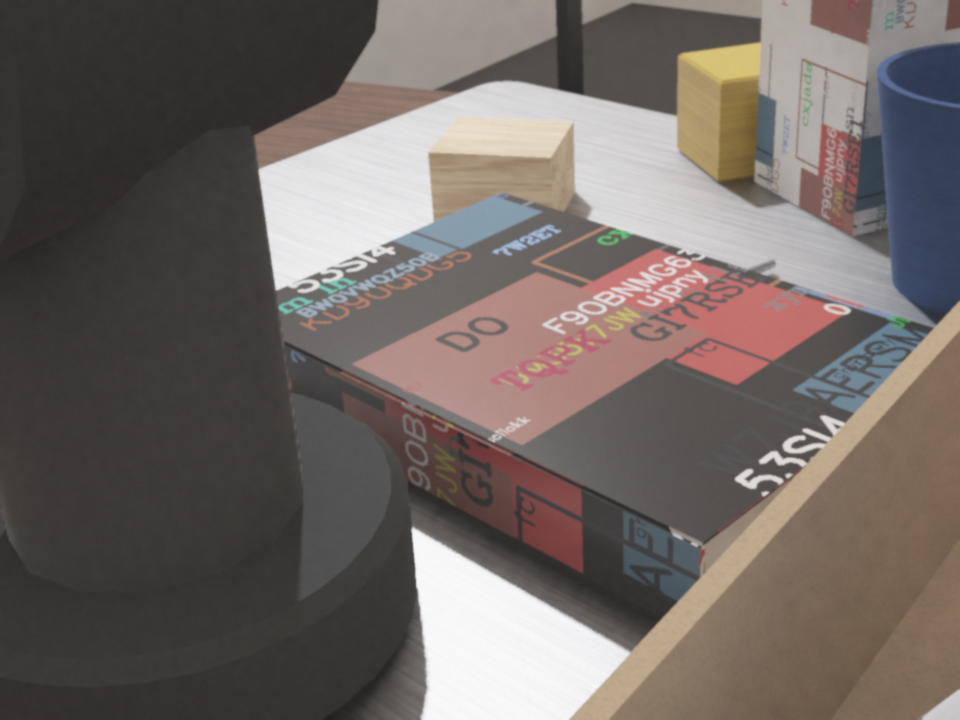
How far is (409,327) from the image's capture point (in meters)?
0.417

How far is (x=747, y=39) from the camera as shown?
4042mm

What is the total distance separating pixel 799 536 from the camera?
0.808 ft

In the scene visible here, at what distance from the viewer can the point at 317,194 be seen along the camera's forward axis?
597mm

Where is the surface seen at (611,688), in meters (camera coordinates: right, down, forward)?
(0.020, 0.050, 0.204)

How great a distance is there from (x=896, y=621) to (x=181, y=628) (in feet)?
0.546

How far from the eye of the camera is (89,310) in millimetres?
262

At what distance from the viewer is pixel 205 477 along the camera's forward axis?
0.289 meters

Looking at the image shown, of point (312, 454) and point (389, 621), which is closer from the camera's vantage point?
point (389, 621)

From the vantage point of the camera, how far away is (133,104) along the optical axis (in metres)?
0.234

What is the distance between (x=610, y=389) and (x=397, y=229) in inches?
8.02

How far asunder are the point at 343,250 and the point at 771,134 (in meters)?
0.185

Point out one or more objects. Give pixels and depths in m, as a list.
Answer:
- book (587, 382): 0.381 m

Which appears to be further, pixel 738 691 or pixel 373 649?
pixel 373 649

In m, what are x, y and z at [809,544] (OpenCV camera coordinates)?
(0.062, 0.035, 0.252)

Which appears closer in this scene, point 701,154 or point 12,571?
point 12,571

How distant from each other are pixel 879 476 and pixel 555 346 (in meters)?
0.141

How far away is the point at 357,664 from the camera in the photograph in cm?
30.6
